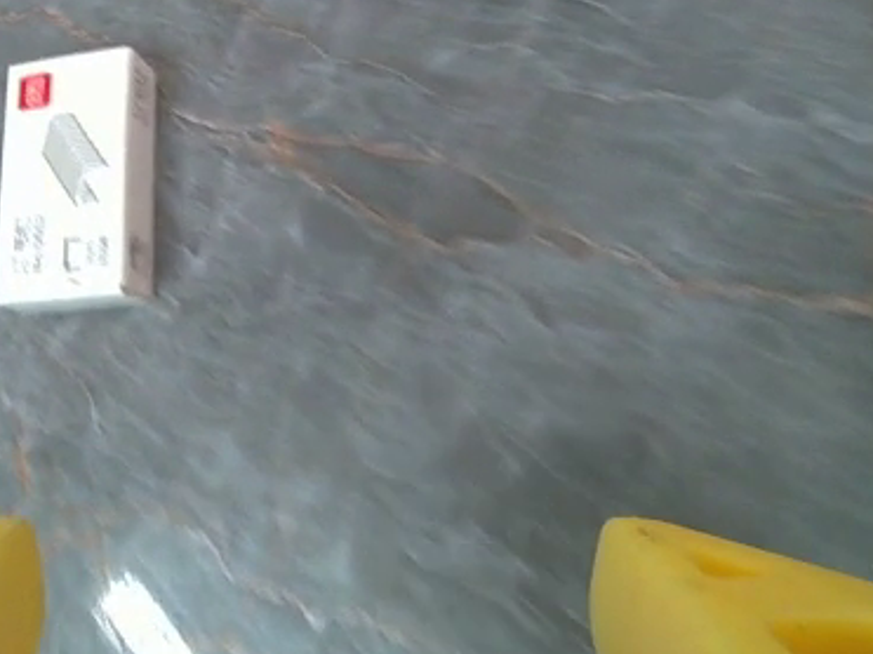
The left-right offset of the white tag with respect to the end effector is 2 in to the left.
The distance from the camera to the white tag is 8 in.
